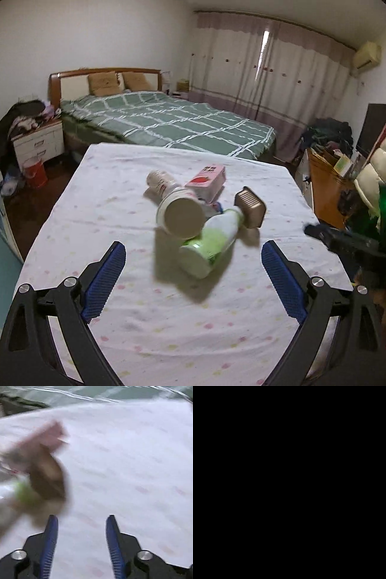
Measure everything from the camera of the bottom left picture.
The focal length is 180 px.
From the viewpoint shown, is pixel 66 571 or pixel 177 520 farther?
pixel 177 520

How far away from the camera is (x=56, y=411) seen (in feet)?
1.399

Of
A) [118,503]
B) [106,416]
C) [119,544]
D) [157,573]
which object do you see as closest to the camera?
[157,573]

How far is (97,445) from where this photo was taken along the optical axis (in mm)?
322

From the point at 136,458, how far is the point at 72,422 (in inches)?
7.19

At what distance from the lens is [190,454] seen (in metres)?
0.265

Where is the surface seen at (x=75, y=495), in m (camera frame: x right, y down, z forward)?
(-0.028, 0.018, 0.247)

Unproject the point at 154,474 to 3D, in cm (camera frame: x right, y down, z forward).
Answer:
(8.2, -1.1, 25.1)

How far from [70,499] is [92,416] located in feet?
0.714

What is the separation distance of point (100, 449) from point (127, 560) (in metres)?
0.251

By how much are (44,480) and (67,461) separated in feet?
0.319

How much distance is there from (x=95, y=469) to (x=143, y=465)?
0.073m

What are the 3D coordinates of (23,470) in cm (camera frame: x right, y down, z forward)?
(-11.8, -1.9, 27.8)

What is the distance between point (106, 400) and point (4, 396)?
1.326 meters

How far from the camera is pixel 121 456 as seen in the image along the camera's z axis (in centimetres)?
28.9

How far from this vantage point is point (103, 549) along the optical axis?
187 millimetres

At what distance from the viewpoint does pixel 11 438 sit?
402 millimetres

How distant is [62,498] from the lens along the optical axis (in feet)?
0.811

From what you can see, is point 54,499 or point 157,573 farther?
point 54,499

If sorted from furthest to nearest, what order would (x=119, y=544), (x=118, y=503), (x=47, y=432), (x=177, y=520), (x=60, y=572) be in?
1. (x=47, y=432)
2. (x=118, y=503)
3. (x=177, y=520)
4. (x=60, y=572)
5. (x=119, y=544)

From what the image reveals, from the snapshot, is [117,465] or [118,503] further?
[117,465]

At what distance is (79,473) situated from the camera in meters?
0.278

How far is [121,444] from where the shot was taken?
31.3 centimetres
